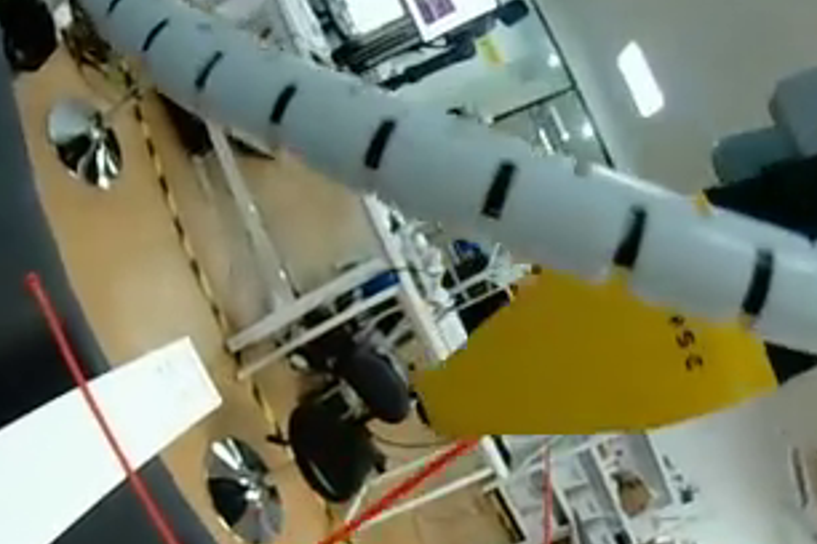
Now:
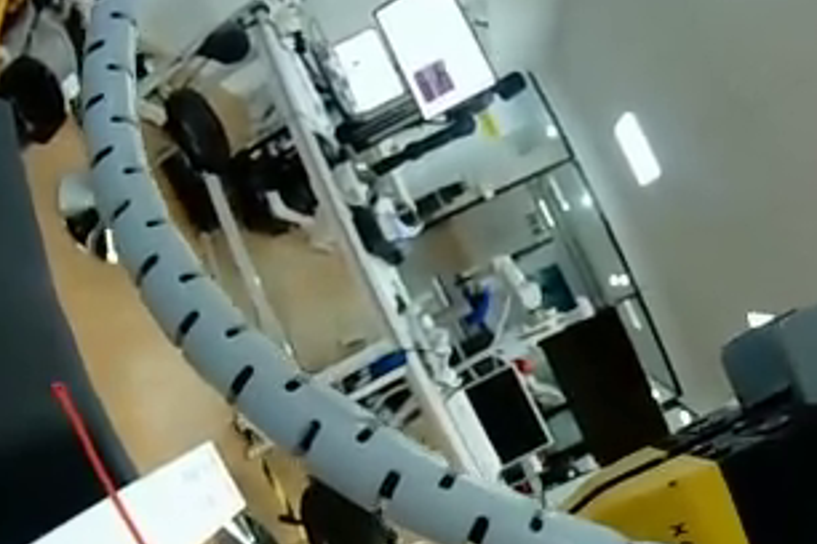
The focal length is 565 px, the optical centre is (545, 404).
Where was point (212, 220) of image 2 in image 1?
[206, 145]
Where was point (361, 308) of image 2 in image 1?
[355, 230]
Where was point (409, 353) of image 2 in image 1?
[402, 272]
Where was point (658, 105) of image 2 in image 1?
[664, 37]
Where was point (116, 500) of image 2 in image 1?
[84, 390]
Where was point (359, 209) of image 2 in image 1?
hidden
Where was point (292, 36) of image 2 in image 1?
out of view
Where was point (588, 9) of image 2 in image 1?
out of view
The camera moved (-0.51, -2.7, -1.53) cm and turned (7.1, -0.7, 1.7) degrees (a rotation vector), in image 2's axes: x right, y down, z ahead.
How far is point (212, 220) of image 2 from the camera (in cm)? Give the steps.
In image 1: (206, 145)
Lens distortion: too large to triangulate
Estimated depth ≈ 221.7 cm
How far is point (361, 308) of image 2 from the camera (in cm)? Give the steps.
In image 1: (355, 230)
Lens distortion: too large to triangulate
Estimated depth ≈ 413.7 cm
